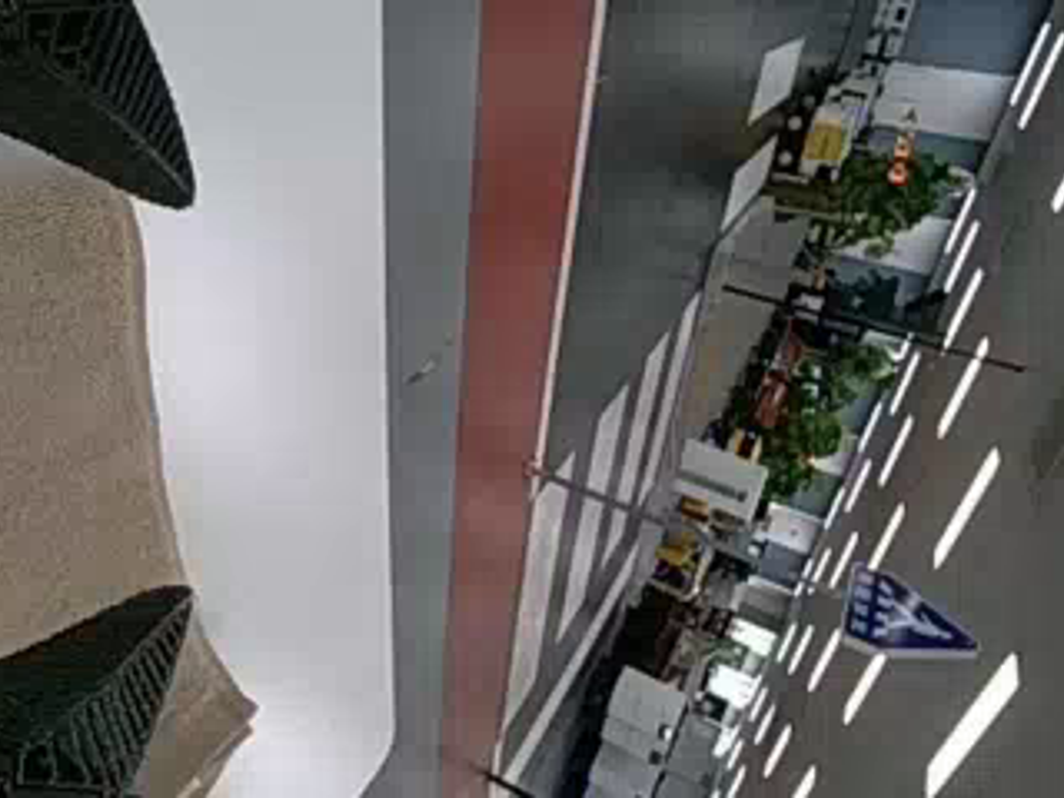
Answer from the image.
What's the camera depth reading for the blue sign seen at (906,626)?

around 2.87m

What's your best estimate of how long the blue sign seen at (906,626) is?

around 0.49m

